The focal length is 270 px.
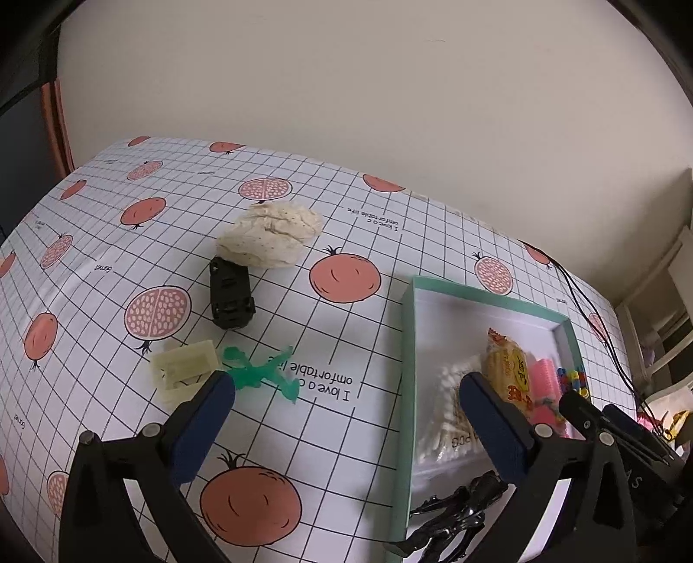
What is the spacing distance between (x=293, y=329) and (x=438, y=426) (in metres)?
0.134

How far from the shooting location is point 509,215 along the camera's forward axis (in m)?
0.388

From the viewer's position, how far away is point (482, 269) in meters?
0.308

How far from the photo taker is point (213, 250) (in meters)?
0.248

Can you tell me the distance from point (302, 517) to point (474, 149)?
19.17 inches

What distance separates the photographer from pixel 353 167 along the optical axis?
0.398m

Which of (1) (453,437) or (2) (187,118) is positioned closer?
(1) (453,437)

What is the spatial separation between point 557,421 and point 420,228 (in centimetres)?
27.8

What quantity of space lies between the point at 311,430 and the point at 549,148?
496 millimetres

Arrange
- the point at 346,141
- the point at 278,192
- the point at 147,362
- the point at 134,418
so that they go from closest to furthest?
the point at 134,418
the point at 147,362
the point at 278,192
the point at 346,141

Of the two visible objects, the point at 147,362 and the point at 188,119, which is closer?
the point at 147,362

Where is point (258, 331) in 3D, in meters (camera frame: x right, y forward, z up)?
(-0.071, 0.207, -0.027)

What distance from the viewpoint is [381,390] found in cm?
19.7

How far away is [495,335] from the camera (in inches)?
8.39

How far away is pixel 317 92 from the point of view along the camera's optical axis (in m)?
0.329

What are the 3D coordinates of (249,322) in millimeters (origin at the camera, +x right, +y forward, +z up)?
(-79, 210, -20)

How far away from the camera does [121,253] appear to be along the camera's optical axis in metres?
0.222

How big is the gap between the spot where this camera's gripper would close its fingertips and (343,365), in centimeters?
7.6

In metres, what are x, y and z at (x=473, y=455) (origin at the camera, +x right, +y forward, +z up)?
(0.093, 0.153, -0.114)

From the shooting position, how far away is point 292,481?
145mm

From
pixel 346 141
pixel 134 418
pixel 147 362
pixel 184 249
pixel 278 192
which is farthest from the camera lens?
pixel 346 141

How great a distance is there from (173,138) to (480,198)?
0.620 metres

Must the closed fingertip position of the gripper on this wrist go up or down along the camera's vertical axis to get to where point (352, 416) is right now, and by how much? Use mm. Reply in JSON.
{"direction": "down", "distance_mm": 51}

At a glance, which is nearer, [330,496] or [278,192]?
[330,496]

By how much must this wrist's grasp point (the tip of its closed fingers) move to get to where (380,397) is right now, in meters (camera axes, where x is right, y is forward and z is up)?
(0.027, 0.063, -0.041)

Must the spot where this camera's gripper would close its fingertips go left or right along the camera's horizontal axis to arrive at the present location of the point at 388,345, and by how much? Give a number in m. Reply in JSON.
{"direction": "right", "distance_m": 0.037}

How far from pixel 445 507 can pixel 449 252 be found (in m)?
0.277
